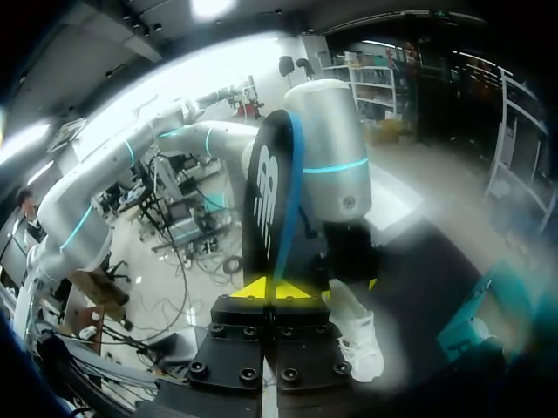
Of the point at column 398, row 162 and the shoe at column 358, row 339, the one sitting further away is the point at column 398, row 162.
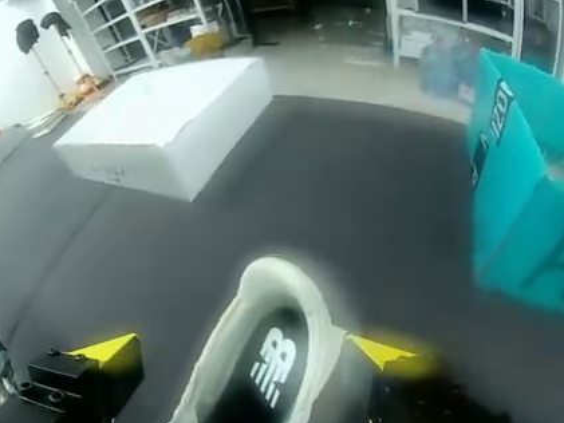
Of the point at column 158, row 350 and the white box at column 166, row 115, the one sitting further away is the white box at column 166, row 115.
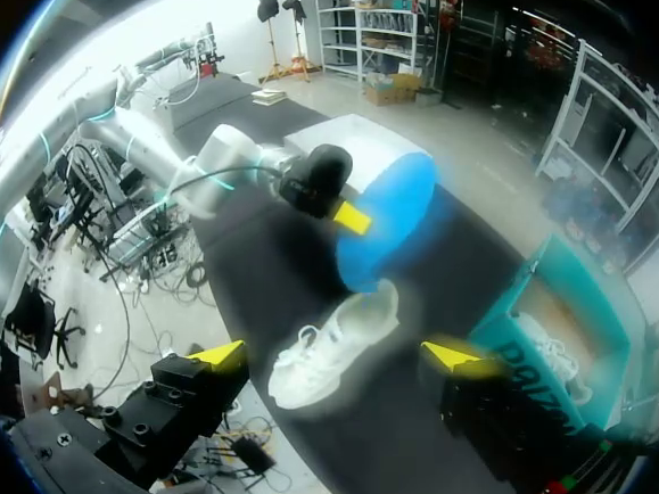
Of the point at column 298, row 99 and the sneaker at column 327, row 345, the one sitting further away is the point at column 298, row 99.
